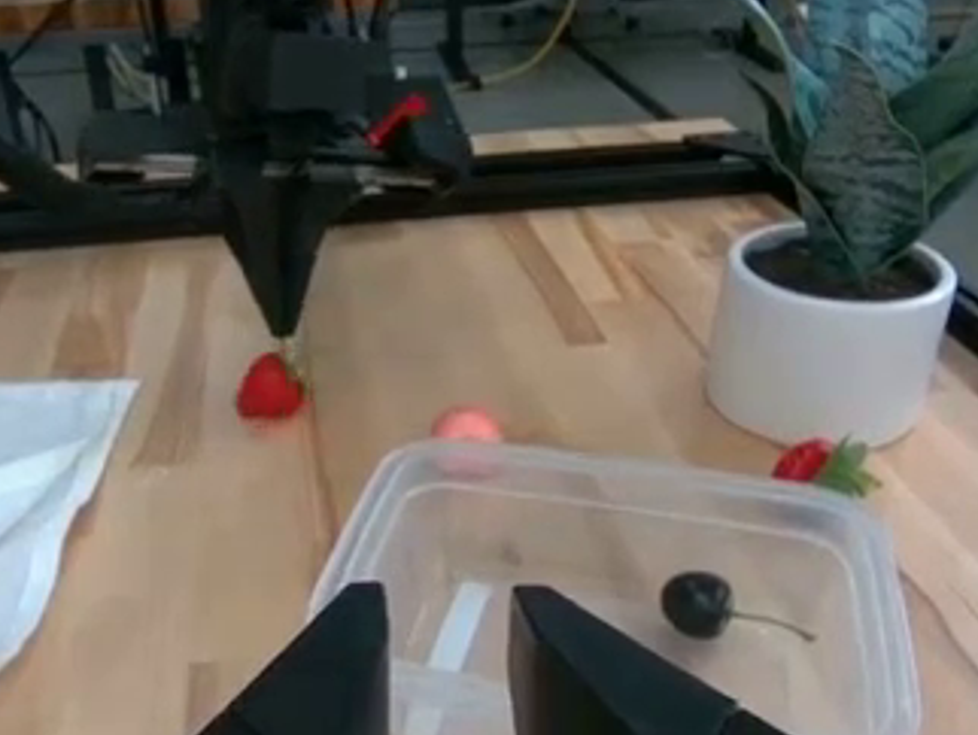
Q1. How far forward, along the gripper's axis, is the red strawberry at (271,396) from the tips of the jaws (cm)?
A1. Around 37.6 cm forward.

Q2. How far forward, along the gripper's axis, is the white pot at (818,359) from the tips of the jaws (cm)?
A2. Around 32.5 cm forward.

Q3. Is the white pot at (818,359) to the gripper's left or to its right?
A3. Right, judging by the image.

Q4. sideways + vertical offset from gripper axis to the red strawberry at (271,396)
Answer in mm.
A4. Move 64 mm to the left and 88 mm down.

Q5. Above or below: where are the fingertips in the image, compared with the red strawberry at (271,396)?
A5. The fingertips appear below the red strawberry at (271,396) in the image.

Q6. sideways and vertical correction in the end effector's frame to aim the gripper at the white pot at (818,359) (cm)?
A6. Aligning the claw with the white pot at (818,359) in the tool frame takes 18.2 cm to the right and 5.5 cm down.

